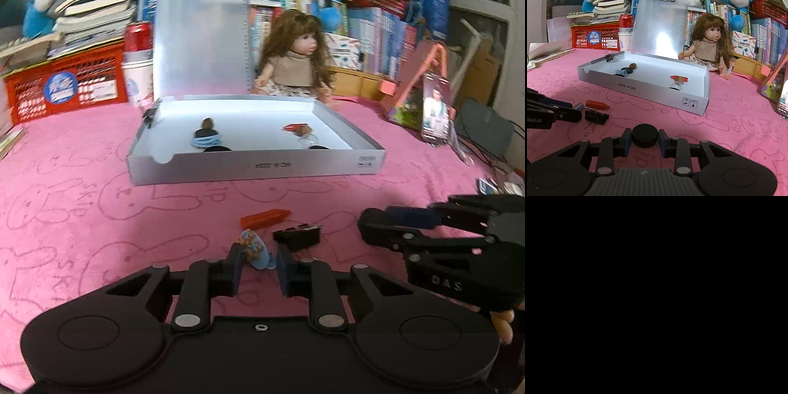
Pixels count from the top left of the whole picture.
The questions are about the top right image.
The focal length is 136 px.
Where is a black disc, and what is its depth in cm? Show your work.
Position in the image: (645, 135)
Edge pixels: (645, 123), (645, 147)
Size in the image = 147 - 123 = 24 px
Real size ≈ 2.8 cm
Depth = focal length · real size / size in the image = 136 · 2.8 / 24 = 15.9 cm
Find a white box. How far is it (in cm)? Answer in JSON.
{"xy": [642, 92], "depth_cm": 25.4}
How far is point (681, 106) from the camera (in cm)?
23.4
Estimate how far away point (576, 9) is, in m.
0.66
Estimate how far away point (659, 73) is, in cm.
38.3
